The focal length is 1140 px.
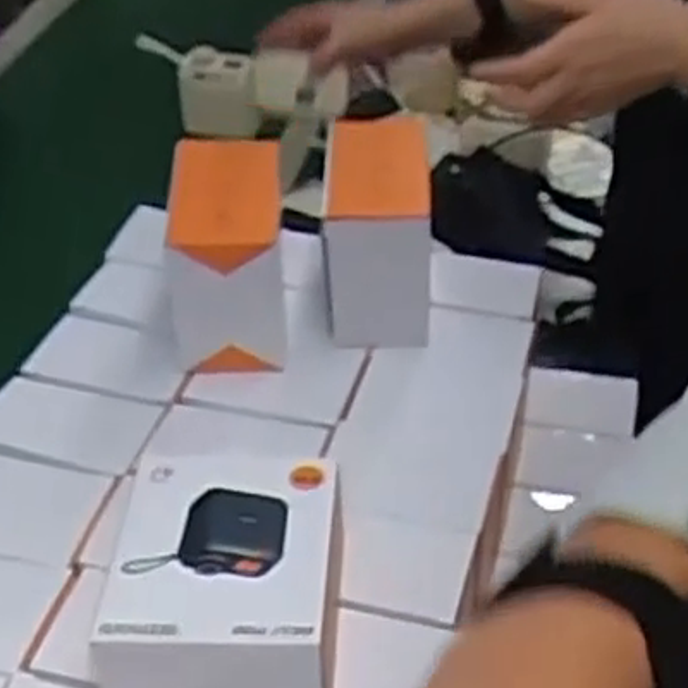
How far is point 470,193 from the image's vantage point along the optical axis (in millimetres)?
1222

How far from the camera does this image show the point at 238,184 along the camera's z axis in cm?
69.3

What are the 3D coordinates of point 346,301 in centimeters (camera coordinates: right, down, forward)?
(0.2, -2.7, 72.3)

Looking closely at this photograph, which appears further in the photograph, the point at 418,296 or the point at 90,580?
the point at 418,296

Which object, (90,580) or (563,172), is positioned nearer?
(90,580)

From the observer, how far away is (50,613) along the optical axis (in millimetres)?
580

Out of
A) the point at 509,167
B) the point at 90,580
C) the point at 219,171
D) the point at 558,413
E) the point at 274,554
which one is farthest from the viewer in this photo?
the point at 509,167

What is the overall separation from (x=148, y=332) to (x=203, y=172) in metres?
0.133

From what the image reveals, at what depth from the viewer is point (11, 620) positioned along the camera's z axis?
1.916 feet

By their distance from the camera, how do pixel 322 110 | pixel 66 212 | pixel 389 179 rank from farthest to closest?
pixel 66 212 → pixel 322 110 → pixel 389 179

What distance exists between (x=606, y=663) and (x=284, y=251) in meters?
0.552

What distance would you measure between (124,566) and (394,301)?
0.281 metres

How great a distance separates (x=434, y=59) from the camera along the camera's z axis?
1422mm

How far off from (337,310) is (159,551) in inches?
9.70

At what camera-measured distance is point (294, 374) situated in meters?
0.726

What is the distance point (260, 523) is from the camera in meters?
0.536

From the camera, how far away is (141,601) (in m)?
0.501

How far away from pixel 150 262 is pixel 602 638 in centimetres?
57.8

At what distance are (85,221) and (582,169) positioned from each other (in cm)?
67.7

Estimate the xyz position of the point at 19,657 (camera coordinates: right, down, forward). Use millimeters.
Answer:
(-155, 151, 561)

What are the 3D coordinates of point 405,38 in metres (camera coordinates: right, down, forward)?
(0.064, -0.318, 1.191)

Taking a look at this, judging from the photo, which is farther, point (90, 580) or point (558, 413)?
point (558, 413)

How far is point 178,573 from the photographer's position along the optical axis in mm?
513
